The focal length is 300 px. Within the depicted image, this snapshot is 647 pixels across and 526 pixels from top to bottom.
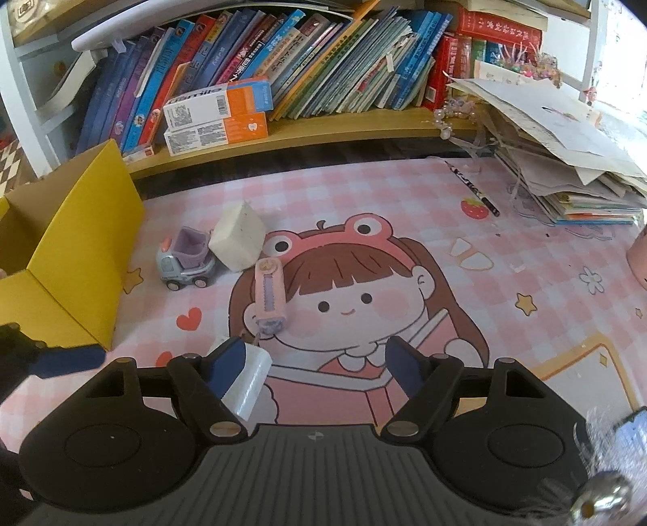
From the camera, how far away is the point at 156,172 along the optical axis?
37.8 centimetres

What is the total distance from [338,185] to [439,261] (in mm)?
160

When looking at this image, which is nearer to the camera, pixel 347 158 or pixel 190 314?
pixel 190 314

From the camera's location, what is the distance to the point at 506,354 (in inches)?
8.03

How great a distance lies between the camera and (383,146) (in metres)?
0.534

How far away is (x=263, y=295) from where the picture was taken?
243mm

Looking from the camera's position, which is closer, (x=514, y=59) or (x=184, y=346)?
(x=184, y=346)

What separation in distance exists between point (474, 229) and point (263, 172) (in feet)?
0.965

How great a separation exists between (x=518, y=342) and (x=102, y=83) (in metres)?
0.612

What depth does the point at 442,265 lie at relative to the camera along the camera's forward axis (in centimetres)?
26.9

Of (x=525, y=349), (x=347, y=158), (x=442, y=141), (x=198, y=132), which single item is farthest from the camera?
(x=347, y=158)

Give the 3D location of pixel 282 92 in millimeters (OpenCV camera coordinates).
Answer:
(-43, -257, 386)

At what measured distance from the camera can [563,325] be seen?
0.211 metres

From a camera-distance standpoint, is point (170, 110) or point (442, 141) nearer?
point (170, 110)

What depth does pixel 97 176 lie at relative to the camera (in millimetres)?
243

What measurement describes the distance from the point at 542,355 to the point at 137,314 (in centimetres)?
37.3

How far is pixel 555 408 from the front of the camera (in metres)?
0.048

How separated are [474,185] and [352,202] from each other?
0.175 meters

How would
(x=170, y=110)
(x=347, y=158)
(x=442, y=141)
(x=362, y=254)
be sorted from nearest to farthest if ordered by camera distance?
(x=362, y=254), (x=170, y=110), (x=442, y=141), (x=347, y=158)

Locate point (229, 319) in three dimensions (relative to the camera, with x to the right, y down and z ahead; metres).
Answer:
(-0.070, 0.042, 0.247)

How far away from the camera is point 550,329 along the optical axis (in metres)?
0.210

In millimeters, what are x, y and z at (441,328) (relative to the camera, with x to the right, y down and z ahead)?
(105, 48, 227)

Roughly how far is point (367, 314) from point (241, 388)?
116 millimetres
